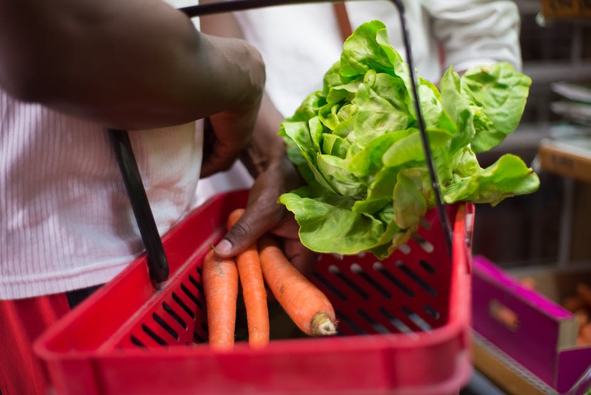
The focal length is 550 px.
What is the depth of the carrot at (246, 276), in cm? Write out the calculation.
Edges: (238, 209), (262, 345)
Physical span ≈ 17.9 cm
Span in pixels = √((262 - 238)² + (345 - 209)²) = 138 px
Depth = focal length × physical span / span in pixels = 550 × 17.9 / 138 = 71.3 cm
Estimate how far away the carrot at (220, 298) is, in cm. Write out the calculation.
Edges: (213, 251), (213, 347)
Physical span ≈ 12.1 cm
Span in pixels = 347 - 251 = 96 px
Depth = focal length × physical span / span in pixels = 550 × 12.1 / 96 = 69.3 cm
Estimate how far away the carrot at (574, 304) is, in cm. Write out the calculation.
Edges: (562, 304), (586, 304)
Physical span ≈ 6.8 cm
Span in pixels = 586 - 562 = 24 px
Depth = focal length × physical span / span in pixels = 550 × 6.8 / 24 = 155.8 cm
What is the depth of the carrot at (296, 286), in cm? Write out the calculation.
Edges: (259, 242), (333, 334)
Physical span ≈ 14.7 cm
Span in pixels = √((333 - 259)² + (334 - 242)²) = 118 px
Depth = focal length × physical span / span in pixels = 550 × 14.7 / 118 = 68.5 cm
